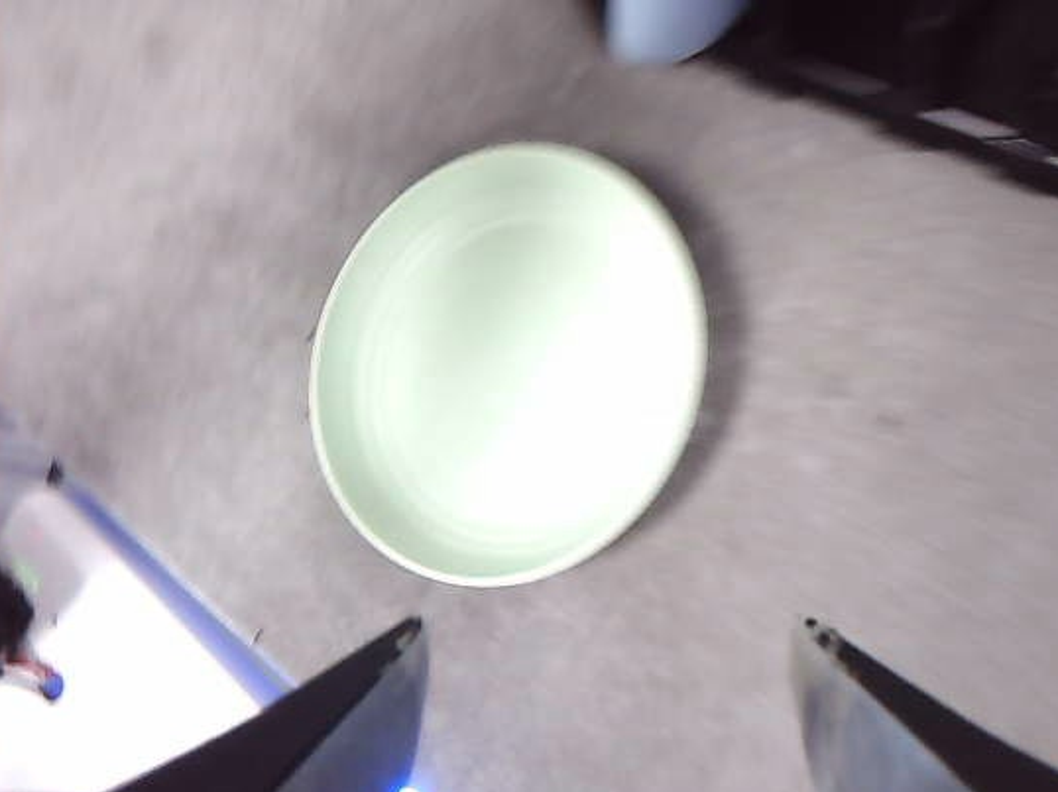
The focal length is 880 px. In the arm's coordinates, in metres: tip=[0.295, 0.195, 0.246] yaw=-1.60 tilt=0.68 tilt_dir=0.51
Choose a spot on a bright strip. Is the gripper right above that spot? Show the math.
Bright strip: pixel (160, 671)
Spot straight below the gripper: (848, 648)
Gap right in the image ≈ -0.365 m
Gap up in the image ≈ -0.015 m
Image right, in the arm's axes = (cos(yaw), sin(yaw)) = (cos(-1.60), sin(-1.60)) = (-0.029, -1.000)
Image up, in the arm's axes = (-sin(yaw), cos(yaw)) = (1.000, -0.029)
Move = gap right × image right + gap up × image up = -0.365 × (-0.029, -1.000) + (-0.015) × (1.000, -0.029) = (-0.004, 0.365) m
Target = tip + move = (0.295, 0.195) + (-0.004, 0.365) = (0.291, 0.560) m
Distance to move = √((-0.004)² + 0.365²) = 0.365 m
Lined up (within 0.02 m)? 0.365 ≥ 0.02, so no
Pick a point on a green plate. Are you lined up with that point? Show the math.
Green plate: pixel (508, 358)
Spot straight below the gripper: (848, 648)
Gap right in the image ≈ -0.151 m
Gap up in the image ≈ 0.132 m
Image right, in the arm's axes = (cos(yaw), sin(yaw)) = (cos(-1.60), sin(-1.60)) = (-0.029, -1.000)
Image up, in the arm's axes = (-sin(yaw), cos(yaw)) = (1.000, -0.029)
Move = gap right × image right + gap up × image up = -0.151 × (-0.029, -1.000) + 0.132 × (1.000, -0.029) = (0.136, 0.147) m
Target = tip + move = (0.295, 0.195) + (0.136, 0.147) = (0.431, 0.342) m
Distance to move = √(0.136² + 0.147²) = 0.200 m
Lined up (within 0.02 m)? 0.200 ≥ 0.02, so no
